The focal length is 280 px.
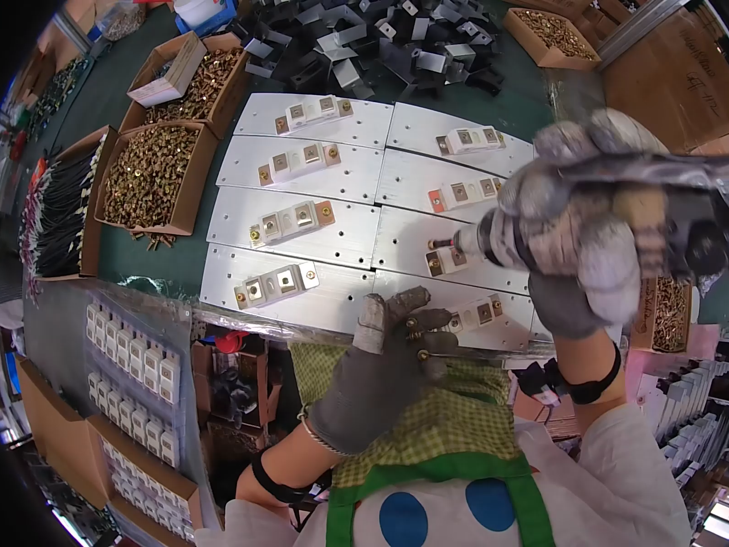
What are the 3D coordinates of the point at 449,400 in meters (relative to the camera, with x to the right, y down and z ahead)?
(0.092, 0.142, 0.280)

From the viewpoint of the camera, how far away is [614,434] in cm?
14.8

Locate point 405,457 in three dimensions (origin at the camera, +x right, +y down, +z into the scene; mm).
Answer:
(34, 176, 225)

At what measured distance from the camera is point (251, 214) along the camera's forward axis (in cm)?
28.7

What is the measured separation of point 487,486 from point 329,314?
21.8 cm

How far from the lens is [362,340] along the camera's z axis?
0.193 metres

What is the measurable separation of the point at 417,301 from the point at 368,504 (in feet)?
0.605

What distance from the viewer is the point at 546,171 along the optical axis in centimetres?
8.9

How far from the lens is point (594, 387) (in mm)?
186

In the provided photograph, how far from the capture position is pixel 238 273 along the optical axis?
0.920 feet

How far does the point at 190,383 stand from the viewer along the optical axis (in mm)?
312

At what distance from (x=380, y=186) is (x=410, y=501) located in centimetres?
30.1

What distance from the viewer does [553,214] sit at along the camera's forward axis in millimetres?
88

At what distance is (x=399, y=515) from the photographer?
0.152 m

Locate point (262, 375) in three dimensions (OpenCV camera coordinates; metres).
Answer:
(-0.295, 0.284, 0.719)
